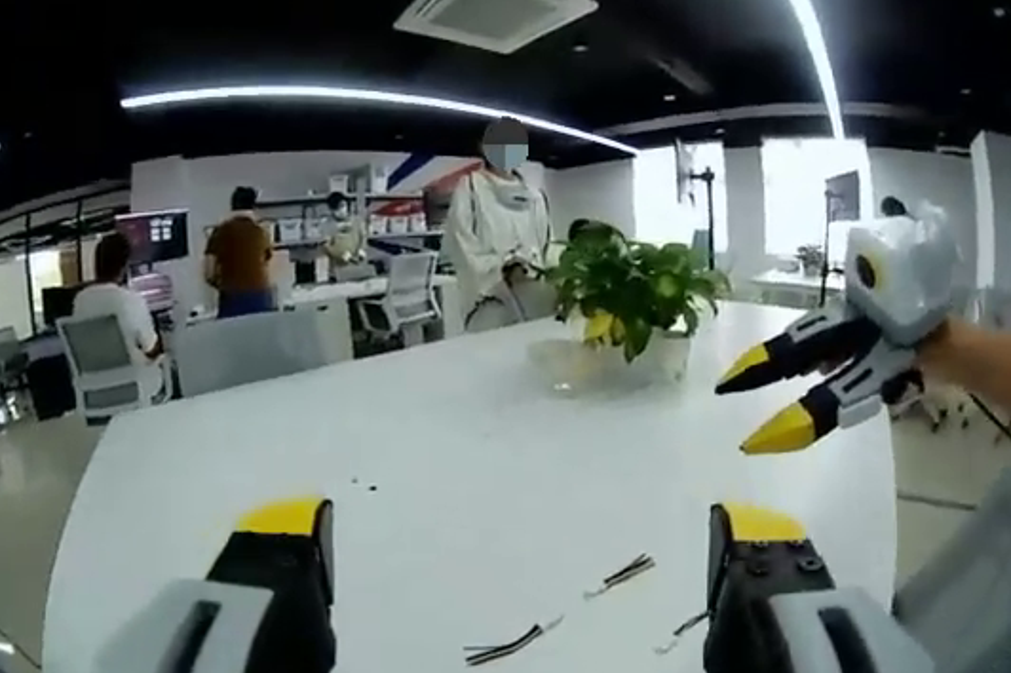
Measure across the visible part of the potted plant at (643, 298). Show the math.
Real size: about 31.8 cm
Opposite edges: (564, 251), (696, 330)
Size in pixels = sqrt((696 - 564)^2 + (330 - 251)^2) = 154 px
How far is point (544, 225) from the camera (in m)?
1.631
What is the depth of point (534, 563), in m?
0.344
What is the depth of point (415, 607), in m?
0.281
